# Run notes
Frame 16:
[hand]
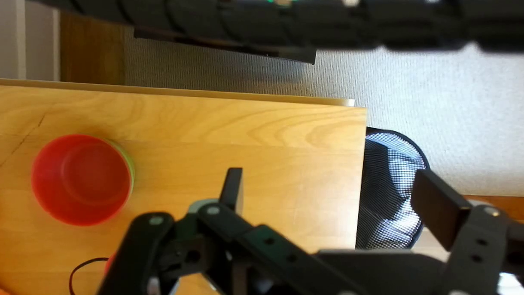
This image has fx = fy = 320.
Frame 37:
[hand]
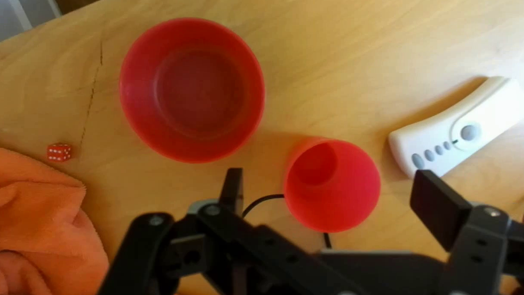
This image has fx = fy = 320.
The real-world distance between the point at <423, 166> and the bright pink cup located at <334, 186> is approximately 88 mm.
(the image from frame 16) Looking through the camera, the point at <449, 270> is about 77 mm away.
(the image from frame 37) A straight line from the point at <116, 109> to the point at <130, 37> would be 71 mm long.
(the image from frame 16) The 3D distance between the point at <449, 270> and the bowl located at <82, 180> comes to 476 mm.
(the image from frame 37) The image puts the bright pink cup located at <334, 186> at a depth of 322 mm.
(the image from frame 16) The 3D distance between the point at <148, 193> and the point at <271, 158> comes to 189 mm.
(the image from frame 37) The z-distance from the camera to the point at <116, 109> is 314 mm.
